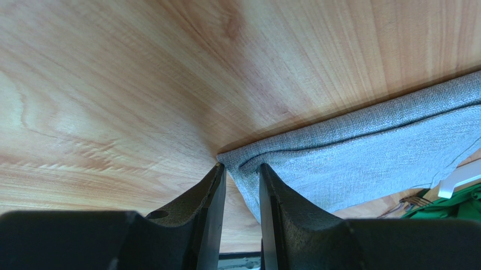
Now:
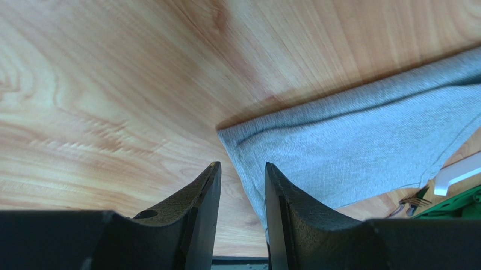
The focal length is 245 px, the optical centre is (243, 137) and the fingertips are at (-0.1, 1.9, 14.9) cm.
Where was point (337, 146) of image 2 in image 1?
[347, 161]
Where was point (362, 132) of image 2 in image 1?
[374, 147]
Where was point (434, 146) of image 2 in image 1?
[450, 151]
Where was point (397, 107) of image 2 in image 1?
[415, 127]
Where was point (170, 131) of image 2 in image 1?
[167, 148]
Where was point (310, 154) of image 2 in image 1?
[318, 172]
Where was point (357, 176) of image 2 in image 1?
[367, 185]
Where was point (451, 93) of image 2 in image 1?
[477, 110]
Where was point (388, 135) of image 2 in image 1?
[402, 148]
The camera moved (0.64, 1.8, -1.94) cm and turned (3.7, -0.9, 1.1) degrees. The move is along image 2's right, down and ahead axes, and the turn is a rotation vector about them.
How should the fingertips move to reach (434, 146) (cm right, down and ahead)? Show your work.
Same point in image 1: (450, 151)
Lens distortion: small
Corrected for the turn = (450, 151) rotated by (-3.7, 0.9, -1.1) degrees = (458, 163)
Parallax in x = 458 − 434 = 24 px
Pixels from centre = 458 − 243 = 215 px
Depth = (focal length × move right − pixels from centre × move ahead) ÷ parallax = (245 × 0.64 − 215 × (-1.94)) ÷ 24 = (156.8 − (-417.1)) ÷ 24 = 573.9 ÷ 24 = 23.9 cm
Right of the camera ≈ 18.9 cm
Down from the camera ≈ 0.9 cm
Offset = (right, down, depth) − fingertips = (18.9, 0.9, 23.9) − (-0.1, 1.9, 14.9) = (19.0, -1.0, 9.0) cm
Would the fingertips close on that exact spot? no
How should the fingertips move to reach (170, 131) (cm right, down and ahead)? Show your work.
Same point in image 1: (167, 148)
Lens distortion: small
Corrected for the turn = (167, 148) rotated by (-3.7, 0.9, -1.1) degrees = (171, 165)
Parallax in y = 165 − 131 = 34 px
Pixels from centre = 165 − 137 = 28 px
Depth = (focal length × move down − pixels from centre × move ahead) ÷ parallax = (245 × 1.8 − 28 × (-1.94)) ÷ 34 = (441 − (-54.32)) ÷ 34 = 495.32 ÷ 34 = 14.6 cm
Right of the camera = (x − centre x) × depth ÷ focal length = (170 − 243) × 14.6 ÷ 245 = -4.4 cm
Down from the camera = (y − centre y) × depth ÷ focal length = (131 − 137) × 14.6 ÷ 245 = -0.4 cm
Offset = (right, down, depth) − fingertips = (-4.4, -0.4, 14.6) − (-0.1, 1.9, 14.9) = (-4.3, -2.3, -0.3) cm
Would the fingertips close on that exact spot? maybe
